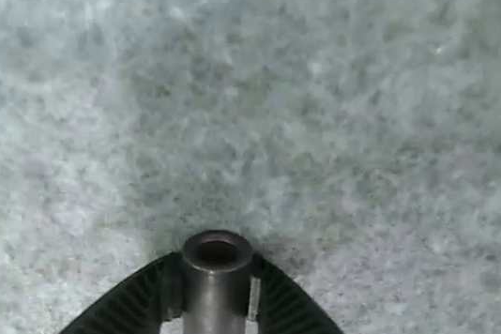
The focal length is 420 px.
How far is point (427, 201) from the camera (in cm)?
10.6
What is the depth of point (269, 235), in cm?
11.1
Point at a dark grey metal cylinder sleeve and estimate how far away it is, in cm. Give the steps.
Location: (218, 256)
Endpoints: (183, 299), (248, 299)
Apparent size = 248 - 183 = 65 px
Actual size ~ 1.7 cm
Depth = focal length * actual size / apparent size = 420 * 1.7 / 65 = 11.0 cm
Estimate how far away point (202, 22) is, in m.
0.085
